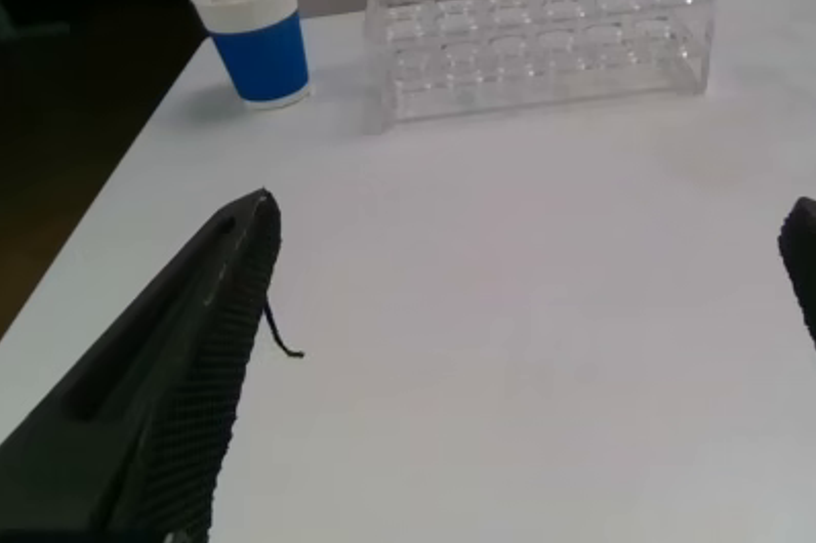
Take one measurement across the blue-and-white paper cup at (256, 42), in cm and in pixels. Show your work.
Actual size ~ 6.2 cm
Edge pixels: (217, 49), (300, 36)
Apparent size = sqrt((300 - 217)**2 + (49 - 36)**2) = 84 px
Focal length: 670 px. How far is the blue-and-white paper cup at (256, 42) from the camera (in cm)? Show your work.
Distance from the camera = focal length * actual size / apparent size = 670 * 6.2 / 84 = 49.5 cm
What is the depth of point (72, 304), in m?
0.378
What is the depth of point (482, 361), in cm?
31.4
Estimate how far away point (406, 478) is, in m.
0.272
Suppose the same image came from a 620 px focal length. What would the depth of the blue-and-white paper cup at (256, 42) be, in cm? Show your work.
Distance from the camera = focal length * actual size / apparent size = 620 * 6.2 / 84 = 45.8 cm
